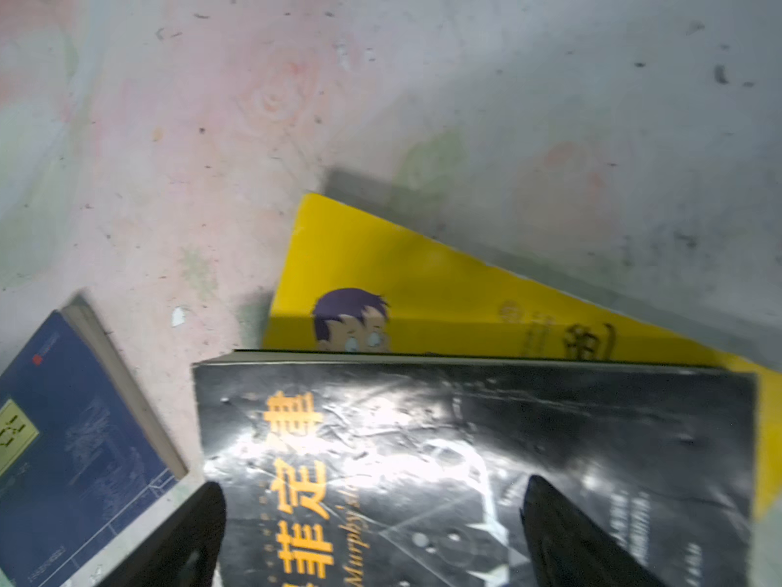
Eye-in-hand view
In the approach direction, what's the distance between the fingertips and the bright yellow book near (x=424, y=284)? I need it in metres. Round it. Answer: 0.07 m.
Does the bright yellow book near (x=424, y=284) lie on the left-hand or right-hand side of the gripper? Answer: Right.
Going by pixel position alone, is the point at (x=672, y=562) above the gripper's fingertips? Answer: No.
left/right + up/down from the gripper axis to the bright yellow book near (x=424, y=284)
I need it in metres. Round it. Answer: Right: 0.03 m; up: 0.03 m.
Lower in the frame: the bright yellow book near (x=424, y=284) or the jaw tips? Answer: The jaw tips.
